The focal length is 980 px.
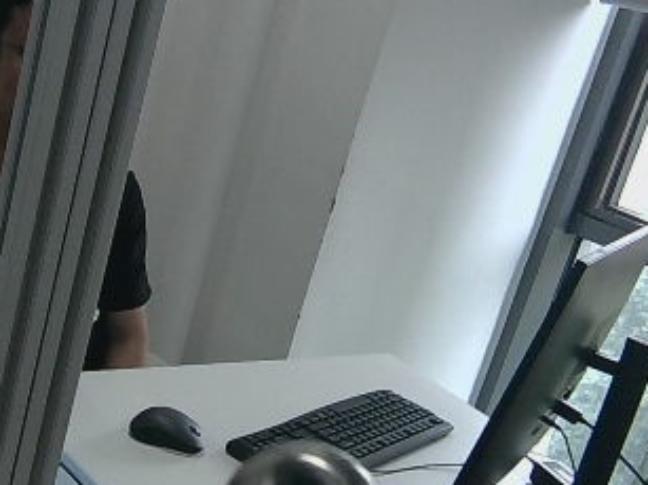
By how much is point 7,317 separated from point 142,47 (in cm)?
16.4

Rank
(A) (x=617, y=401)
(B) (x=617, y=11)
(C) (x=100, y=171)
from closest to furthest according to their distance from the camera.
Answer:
(C) (x=100, y=171) → (A) (x=617, y=401) → (B) (x=617, y=11)

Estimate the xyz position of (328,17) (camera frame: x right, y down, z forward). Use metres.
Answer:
(0.008, -0.559, 2.490)

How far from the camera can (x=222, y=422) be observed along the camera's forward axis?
145.0 cm

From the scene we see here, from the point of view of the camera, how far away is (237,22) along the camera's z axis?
8.413ft

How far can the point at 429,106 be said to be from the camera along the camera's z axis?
2.60m

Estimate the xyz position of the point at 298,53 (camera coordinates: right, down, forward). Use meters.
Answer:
(-0.067, -0.483, 2.551)

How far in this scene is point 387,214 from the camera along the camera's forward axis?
2.65 meters

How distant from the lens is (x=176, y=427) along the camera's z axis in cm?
134.4

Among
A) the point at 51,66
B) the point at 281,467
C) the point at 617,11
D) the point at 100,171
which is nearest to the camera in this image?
the point at 281,467

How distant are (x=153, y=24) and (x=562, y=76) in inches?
101.32

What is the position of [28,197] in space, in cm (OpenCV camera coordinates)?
(-15.5, -2.4, 50.8)

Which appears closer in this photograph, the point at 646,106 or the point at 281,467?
the point at 281,467

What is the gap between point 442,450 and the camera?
1.58 m

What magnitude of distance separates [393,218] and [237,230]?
426mm

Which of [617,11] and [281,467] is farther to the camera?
[617,11]

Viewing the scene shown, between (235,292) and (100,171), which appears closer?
(100,171)

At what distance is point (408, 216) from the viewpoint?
271.8cm

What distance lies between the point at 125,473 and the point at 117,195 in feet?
2.56

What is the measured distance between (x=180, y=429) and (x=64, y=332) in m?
0.82

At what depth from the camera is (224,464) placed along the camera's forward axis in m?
1.33

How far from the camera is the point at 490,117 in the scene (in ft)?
9.16

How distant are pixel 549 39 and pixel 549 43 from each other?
0.01m
